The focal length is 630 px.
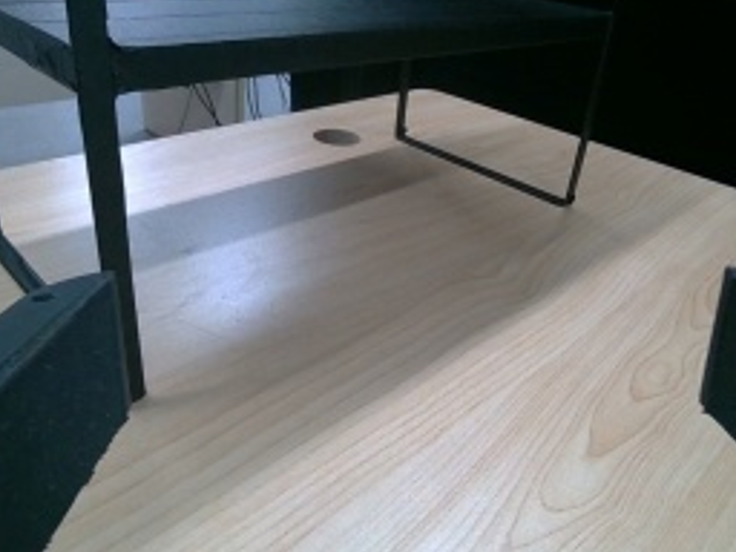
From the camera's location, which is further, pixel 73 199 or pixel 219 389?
pixel 73 199

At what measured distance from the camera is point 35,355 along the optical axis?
69 mm

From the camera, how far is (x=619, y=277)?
522mm

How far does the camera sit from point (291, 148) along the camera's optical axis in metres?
0.703

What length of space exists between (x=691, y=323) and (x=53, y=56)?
0.448 metres

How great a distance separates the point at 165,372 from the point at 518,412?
0.199m

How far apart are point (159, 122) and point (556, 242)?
65.00 inches

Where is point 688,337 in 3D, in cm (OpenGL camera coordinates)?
(22.7, -4.4, -45.0)

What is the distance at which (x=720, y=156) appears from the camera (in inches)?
38.85

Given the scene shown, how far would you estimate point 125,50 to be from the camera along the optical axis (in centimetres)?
22.9

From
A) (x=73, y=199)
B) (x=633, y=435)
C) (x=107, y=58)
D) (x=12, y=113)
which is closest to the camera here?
(x=107, y=58)

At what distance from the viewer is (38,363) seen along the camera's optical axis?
0.069 meters

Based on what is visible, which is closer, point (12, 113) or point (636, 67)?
point (636, 67)

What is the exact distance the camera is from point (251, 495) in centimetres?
28.1

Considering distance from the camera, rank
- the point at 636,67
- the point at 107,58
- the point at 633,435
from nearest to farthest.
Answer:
the point at 107,58 → the point at 633,435 → the point at 636,67

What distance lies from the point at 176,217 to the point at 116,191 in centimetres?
28.0

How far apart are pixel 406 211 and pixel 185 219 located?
202mm

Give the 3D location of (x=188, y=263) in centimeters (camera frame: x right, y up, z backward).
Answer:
(-13.2, 1.0, -45.3)

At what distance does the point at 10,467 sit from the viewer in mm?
65

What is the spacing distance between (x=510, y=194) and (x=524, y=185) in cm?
2.6

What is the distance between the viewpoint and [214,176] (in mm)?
601

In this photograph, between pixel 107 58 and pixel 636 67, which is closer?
pixel 107 58

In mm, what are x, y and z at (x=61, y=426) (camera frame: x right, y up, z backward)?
(-37, -18, -74)
